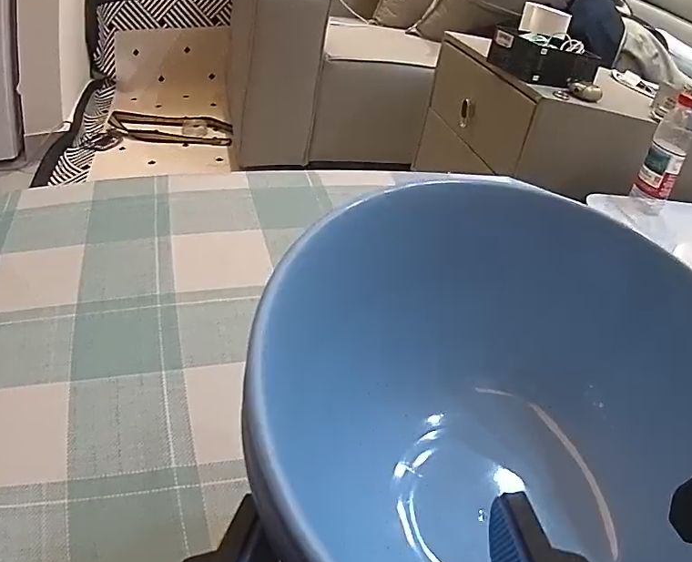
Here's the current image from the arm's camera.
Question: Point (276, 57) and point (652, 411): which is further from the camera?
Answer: Point (276, 57)

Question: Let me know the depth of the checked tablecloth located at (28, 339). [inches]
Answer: 13.0 inches

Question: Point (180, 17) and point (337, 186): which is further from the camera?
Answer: Point (180, 17)

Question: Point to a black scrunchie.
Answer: Not in view

